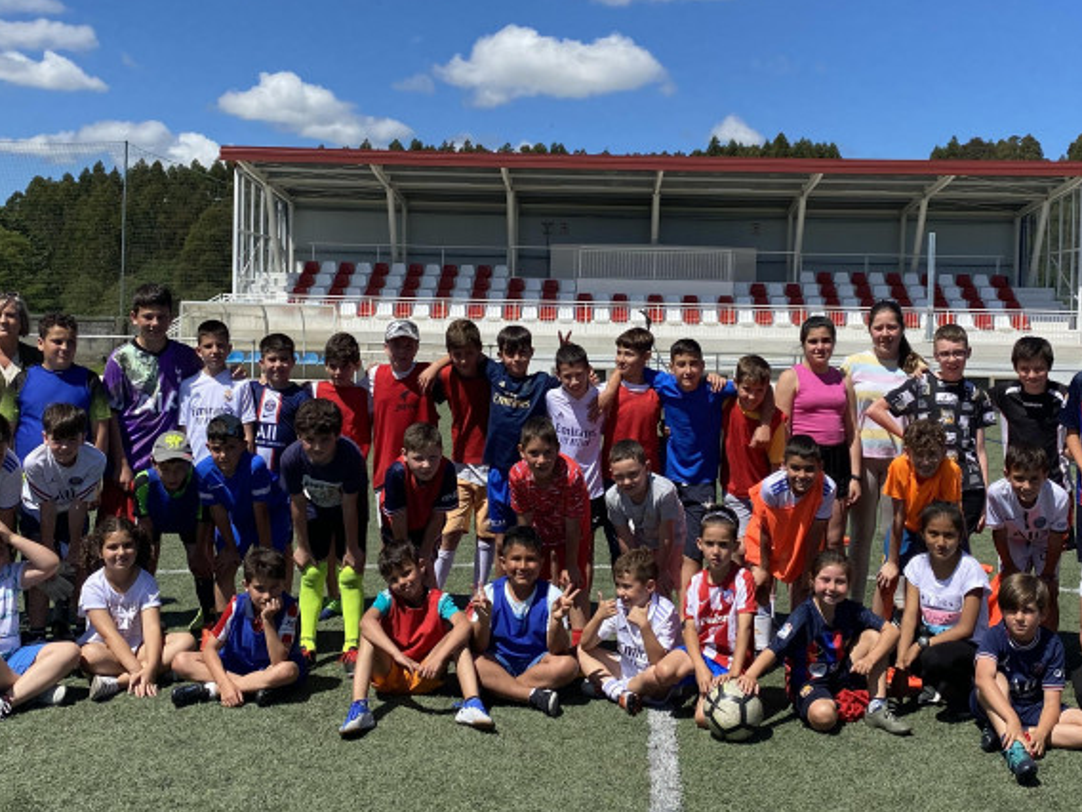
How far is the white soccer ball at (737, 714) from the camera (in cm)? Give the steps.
Opposite edges: (733, 679), (733, 742)
Real size ≈ 25.7 cm
Size in pixels = 742 − 679 = 63 px
Focal length ≈ 1050 px
Depth = focal length × real size / size in pixels = 1050 × 25.7 / 63 = 428.3 cm
